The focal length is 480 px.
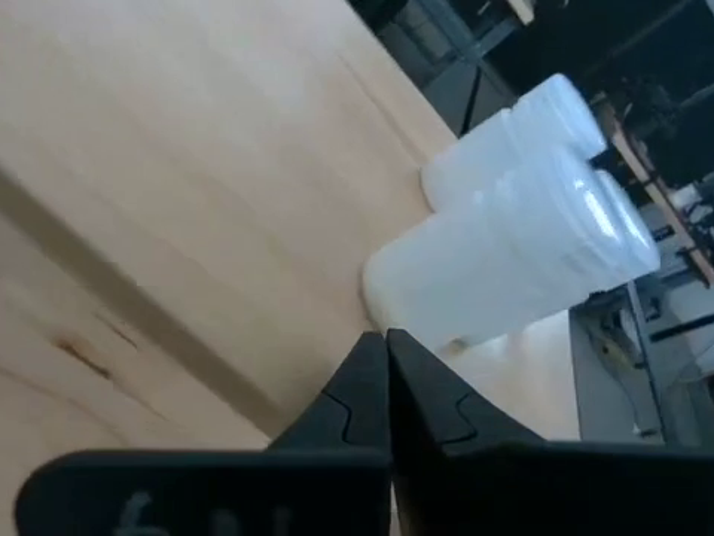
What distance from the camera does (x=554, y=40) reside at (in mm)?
2321

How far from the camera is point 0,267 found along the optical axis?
8.5cm

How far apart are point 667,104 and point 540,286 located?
9.048 feet

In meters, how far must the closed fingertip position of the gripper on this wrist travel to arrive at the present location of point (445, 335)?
0.048

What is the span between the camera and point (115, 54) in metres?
0.120

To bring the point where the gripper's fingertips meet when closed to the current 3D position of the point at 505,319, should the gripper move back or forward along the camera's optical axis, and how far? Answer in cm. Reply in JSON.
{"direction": "forward", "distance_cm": 3.8}

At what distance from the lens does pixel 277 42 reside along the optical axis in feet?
0.612

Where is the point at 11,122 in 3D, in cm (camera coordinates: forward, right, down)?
(9.0, -6.8, -2.8)

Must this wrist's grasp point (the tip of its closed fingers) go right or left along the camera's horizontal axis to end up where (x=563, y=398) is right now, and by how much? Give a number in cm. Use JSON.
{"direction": "right", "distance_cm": 8.5}

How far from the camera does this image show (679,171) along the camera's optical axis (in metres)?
2.453

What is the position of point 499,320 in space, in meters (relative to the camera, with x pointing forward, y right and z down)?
(0.148, 0.043, 0.016)

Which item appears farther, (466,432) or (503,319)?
(503,319)

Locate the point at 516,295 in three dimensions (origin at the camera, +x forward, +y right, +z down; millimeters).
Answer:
(138, 45, 8)

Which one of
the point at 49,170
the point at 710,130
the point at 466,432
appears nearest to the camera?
the point at 466,432

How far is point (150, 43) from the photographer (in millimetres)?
132

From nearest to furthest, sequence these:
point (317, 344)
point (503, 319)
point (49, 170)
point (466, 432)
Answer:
point (466, 432) → point (49, 170) → point (317, 344) → point (503, 319)

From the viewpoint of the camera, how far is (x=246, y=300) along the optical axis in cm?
11.4

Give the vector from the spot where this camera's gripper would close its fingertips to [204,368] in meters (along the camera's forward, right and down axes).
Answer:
(-0.008, -0.038, 0.002)

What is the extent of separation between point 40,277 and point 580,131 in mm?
176

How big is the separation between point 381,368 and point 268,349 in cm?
3.7

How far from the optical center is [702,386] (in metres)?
2.413

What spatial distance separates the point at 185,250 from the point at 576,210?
0.096 meters

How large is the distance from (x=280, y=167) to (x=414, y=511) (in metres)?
0.107

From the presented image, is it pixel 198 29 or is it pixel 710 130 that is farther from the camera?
pixel 710 130

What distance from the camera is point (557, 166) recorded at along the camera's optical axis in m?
0.129

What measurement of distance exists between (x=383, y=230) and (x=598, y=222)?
2.92 inches

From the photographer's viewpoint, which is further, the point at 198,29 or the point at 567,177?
the point at 198,29
